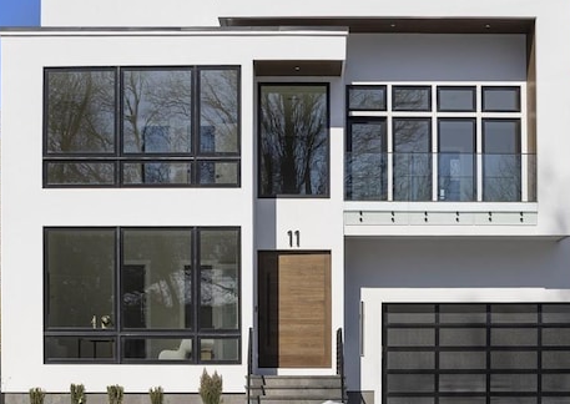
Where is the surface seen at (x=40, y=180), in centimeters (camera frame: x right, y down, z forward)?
(-372, -33, 1396)

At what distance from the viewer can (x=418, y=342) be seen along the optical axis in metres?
15.5

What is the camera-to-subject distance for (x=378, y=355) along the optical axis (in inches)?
604

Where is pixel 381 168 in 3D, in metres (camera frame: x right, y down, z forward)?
(1.57, -0.54, 14.79)

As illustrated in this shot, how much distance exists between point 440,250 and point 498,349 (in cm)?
199

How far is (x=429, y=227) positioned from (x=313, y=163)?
7.09 feet

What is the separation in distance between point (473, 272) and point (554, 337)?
181cm

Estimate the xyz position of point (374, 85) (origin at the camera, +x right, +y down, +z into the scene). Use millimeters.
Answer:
(1542, -2004, 15500)

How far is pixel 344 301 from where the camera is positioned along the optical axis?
15430mm

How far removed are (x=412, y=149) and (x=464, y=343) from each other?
3.46 meters

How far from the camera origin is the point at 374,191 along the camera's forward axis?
14.7 m

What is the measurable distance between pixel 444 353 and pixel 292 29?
6.09 m

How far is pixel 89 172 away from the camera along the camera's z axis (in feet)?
45.7

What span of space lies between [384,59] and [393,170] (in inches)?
81.4

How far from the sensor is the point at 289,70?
14476mm

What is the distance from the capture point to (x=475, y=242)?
15.3m

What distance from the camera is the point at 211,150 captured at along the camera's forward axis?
13880mm

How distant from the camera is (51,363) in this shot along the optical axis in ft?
45.4
